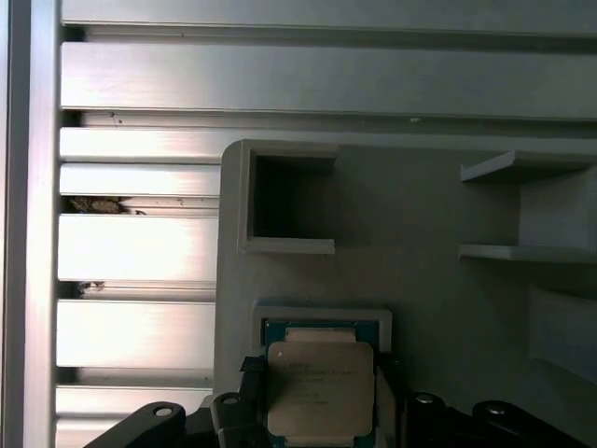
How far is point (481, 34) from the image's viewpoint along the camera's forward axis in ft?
0.561

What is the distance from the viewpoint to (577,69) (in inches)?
6.75

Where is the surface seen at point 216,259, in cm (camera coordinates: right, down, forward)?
(-3.7, 1.4, 16.8)

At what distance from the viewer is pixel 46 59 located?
16.8 centimetres

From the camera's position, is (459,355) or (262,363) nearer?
(262,363)

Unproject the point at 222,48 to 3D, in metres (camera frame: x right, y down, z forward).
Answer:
(-0.035, -0.083, 0.169)

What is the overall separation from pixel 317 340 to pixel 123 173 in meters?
0.115

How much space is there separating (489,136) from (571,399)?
125 millimetres

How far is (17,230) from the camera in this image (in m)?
0.169

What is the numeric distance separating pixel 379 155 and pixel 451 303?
0.073 meters

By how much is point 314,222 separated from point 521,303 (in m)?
0.100

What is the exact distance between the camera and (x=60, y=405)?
16.9cm

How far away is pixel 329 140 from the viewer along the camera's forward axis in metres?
0.170

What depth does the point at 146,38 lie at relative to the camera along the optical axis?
6.69 inches

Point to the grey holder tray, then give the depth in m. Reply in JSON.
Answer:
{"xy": [420, 234], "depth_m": 0.163}

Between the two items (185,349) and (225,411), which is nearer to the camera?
(225,411)

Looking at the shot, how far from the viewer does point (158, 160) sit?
6.70 inches

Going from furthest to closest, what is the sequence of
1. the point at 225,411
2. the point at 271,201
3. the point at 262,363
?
the point at 271,201 > the point at 262,363 > the point at 225,411
